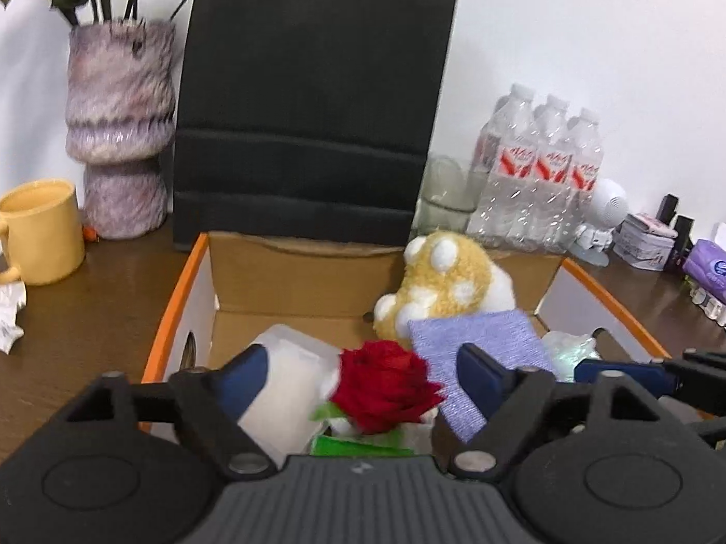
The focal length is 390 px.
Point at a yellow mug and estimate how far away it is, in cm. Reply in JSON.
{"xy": [38, 227], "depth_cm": 26.1}
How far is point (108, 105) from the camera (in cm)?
30.0
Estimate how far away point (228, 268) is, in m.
0.291
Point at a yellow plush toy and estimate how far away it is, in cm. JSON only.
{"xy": [449, 278], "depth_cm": 26.1}
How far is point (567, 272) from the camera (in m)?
0.340
